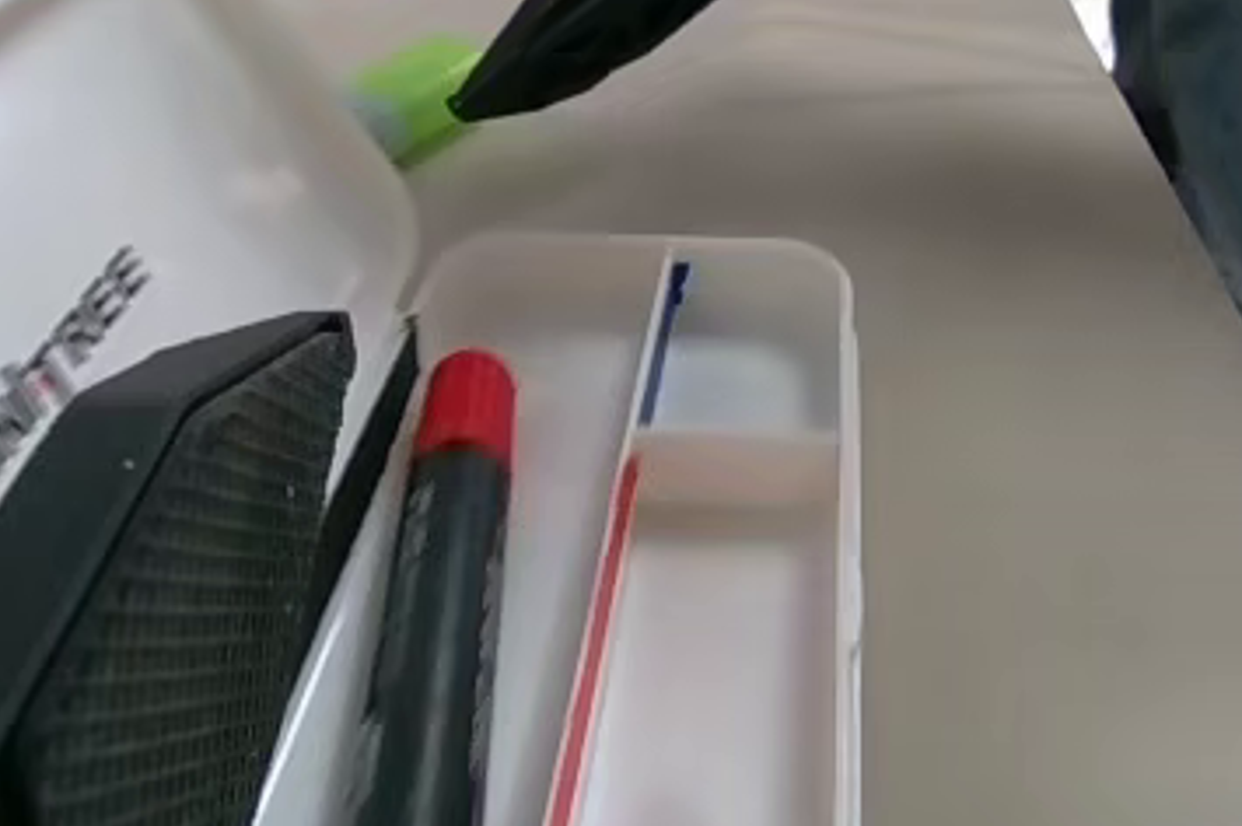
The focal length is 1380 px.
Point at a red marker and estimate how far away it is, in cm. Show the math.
Location: (414, 736)
Opposite edges: (371, 686), (491, 709)
Apparent size = √((491 - 371)² + (709 - 686)²) = 122 px
Actual size ≈ 1.7 cm
Distance from the camera = focal length · actual size / apparent size = 1380 · 1.7 / 122 = 19.2 cm
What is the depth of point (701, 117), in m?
0.36
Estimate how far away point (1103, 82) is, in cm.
38.1
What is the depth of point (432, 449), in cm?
22.8
